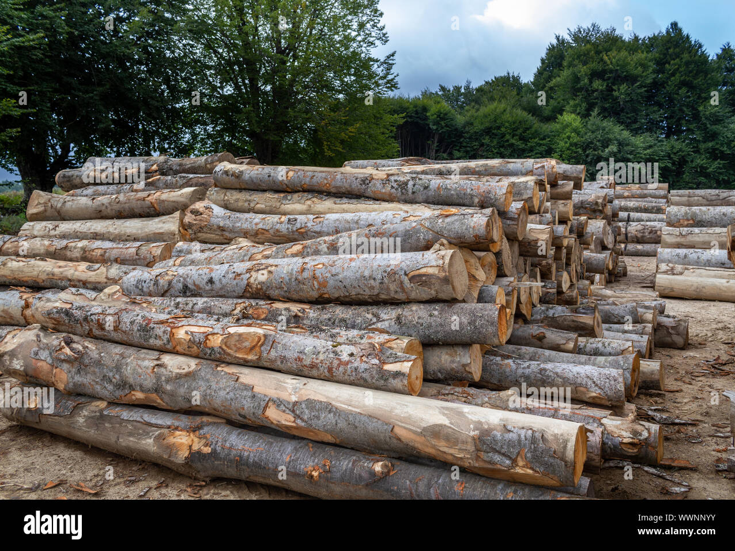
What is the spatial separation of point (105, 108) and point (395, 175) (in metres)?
15.9

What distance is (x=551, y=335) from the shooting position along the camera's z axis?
17.8 feet

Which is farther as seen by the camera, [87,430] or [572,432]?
[87,430]

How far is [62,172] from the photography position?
33.6 feet

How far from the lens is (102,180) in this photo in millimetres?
9691

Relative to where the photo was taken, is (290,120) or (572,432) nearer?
(572,432)

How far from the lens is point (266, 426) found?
3.88 metres

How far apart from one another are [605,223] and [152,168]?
31.5 feet

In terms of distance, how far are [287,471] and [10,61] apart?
55.0 feet

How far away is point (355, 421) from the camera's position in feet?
11.3

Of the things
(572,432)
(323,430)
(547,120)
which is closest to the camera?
(572,432)

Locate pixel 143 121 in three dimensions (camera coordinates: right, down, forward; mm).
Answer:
(-8823, -6060, 20269)

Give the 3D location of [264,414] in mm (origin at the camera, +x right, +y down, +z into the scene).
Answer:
(-754, 1018, 3771)

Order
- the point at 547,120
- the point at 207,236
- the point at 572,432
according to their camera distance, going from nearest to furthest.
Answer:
the point at 572,432
the point at 207,236
the point at 547,120

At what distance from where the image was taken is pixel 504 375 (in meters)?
4.68

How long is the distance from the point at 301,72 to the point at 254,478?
1964cm

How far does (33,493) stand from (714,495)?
197 inches

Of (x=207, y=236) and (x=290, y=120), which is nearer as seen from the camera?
(x=207, y=236)

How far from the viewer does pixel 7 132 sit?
1442 cm

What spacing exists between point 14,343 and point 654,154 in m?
30.2

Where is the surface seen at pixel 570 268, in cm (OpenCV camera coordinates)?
(330, -11, 832)

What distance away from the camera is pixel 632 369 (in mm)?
4908

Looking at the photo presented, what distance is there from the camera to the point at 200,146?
22.2m
